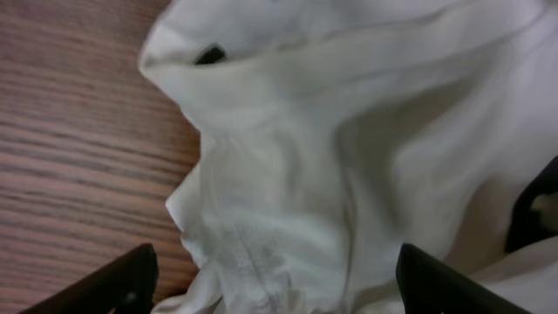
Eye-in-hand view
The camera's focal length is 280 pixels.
Prompt: Gripper needs to face the white fabric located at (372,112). What's the shift across and up/down in inches? Number only. Positive means right and down.
Response: [1.4, -1.6]

Prompt: Does the TCP fall short of the white fabric after 0.7 inches along its heading? Write 1 for yes and 0 for no.
Response: 1

